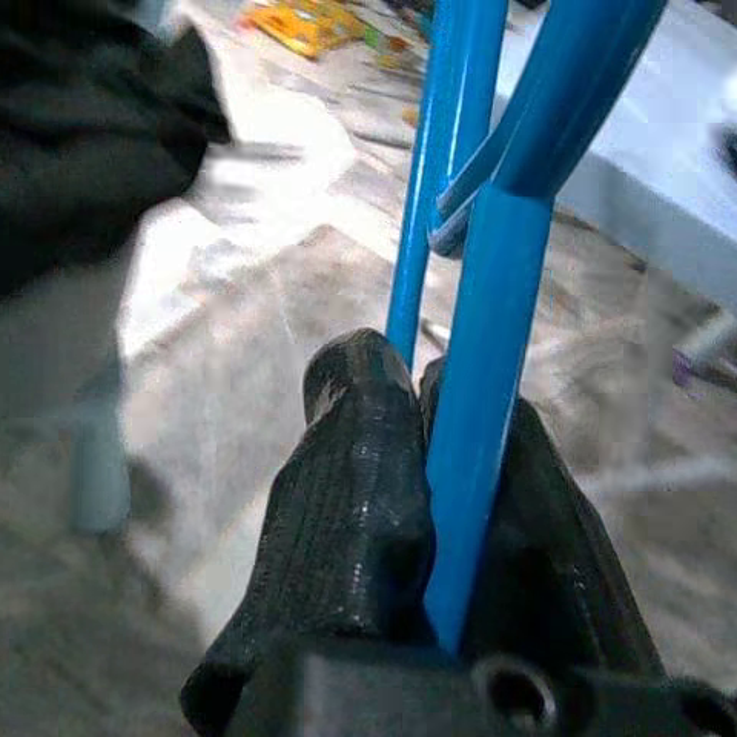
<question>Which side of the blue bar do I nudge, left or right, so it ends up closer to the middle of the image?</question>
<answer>Right</answer>
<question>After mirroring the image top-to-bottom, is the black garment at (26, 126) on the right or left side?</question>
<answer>Left</answer>
